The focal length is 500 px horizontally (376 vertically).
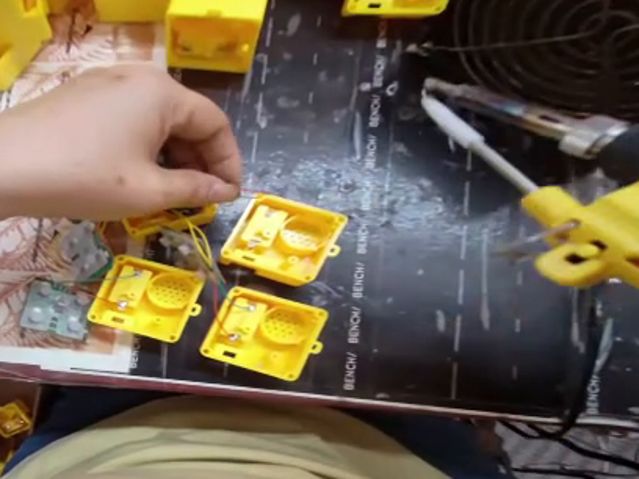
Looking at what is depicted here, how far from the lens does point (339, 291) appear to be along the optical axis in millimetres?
264

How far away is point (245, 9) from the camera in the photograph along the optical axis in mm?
253

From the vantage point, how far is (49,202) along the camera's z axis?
14.3 centimetres

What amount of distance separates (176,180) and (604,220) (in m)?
0.121

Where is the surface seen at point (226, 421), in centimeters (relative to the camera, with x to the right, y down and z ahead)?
(-5.2, 15.3, 30.7)

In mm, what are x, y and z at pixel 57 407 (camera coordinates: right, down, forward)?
(-211, 190, 366)

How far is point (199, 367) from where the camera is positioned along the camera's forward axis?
234 millimetres

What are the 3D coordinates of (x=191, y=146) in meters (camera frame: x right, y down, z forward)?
(-0.051, -0.051, 0.212)

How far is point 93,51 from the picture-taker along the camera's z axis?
10.87 inches

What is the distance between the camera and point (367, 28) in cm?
31.7

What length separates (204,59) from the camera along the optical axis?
0.278 metres

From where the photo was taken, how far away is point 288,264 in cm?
25.6

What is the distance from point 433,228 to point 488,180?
0.137ft

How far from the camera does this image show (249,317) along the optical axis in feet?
0.765
